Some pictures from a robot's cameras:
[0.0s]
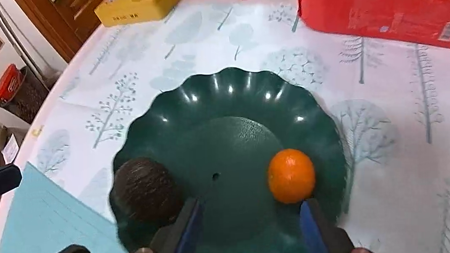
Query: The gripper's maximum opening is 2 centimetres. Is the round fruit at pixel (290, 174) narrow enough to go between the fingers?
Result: Nope.
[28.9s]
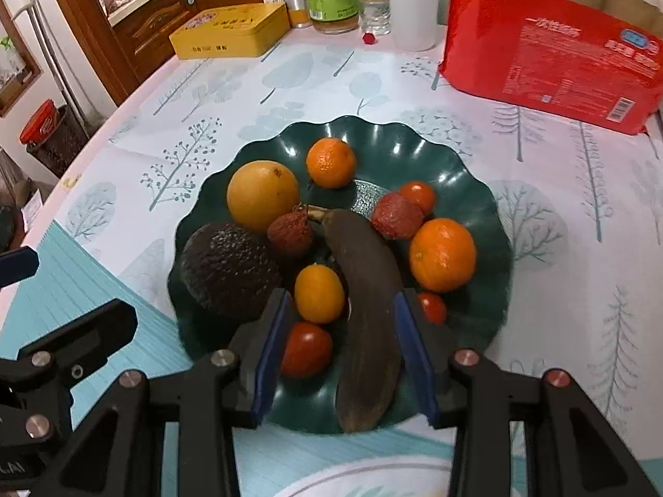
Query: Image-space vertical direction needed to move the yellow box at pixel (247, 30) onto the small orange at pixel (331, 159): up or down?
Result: Down.
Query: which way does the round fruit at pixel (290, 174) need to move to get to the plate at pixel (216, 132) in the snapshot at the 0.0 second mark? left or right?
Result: Left.
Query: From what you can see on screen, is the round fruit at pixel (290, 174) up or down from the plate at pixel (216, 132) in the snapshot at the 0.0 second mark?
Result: Down.
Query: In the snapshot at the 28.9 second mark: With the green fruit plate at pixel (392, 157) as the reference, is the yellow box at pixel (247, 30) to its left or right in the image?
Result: Left.
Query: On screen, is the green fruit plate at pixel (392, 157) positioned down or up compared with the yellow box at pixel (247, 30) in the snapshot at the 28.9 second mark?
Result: Down.
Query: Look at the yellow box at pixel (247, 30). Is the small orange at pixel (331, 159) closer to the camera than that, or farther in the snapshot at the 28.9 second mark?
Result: Closer.
